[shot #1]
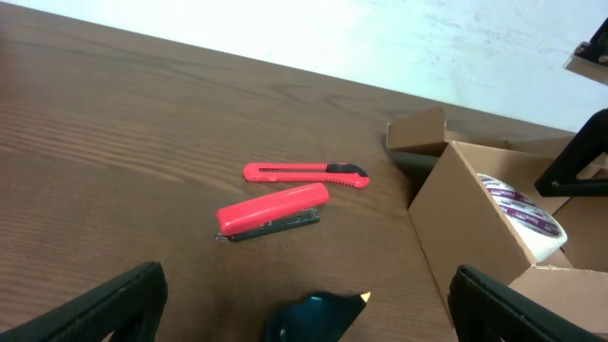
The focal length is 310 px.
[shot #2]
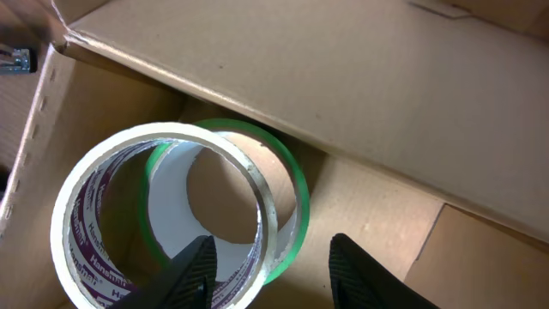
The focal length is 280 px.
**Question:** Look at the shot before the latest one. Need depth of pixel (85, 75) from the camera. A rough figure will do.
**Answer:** about 42 centimeters

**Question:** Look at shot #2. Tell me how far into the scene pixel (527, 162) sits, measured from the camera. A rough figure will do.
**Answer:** about 9 centimeters

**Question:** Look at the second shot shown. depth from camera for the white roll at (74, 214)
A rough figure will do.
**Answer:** about 11 centimeters

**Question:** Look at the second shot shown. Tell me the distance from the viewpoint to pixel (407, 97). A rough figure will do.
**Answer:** about 10 centimeters

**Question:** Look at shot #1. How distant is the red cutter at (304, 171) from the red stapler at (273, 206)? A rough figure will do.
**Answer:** about 10 centimeters

